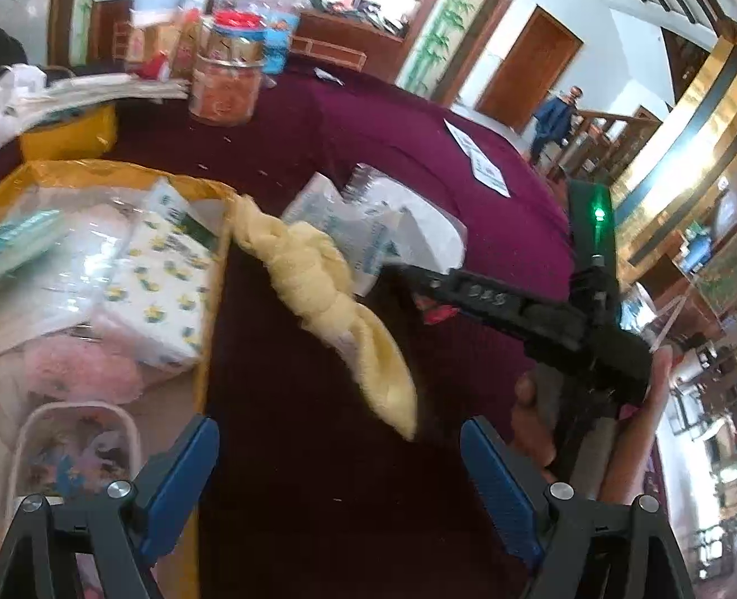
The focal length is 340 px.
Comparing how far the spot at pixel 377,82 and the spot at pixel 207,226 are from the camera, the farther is the spot at pixel 377,82.
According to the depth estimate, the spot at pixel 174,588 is eight centimetres from the camera.
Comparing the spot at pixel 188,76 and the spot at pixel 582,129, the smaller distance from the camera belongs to the spot at pixel 188,76.
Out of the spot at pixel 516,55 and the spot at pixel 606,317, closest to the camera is the spot at pixel 606,317.
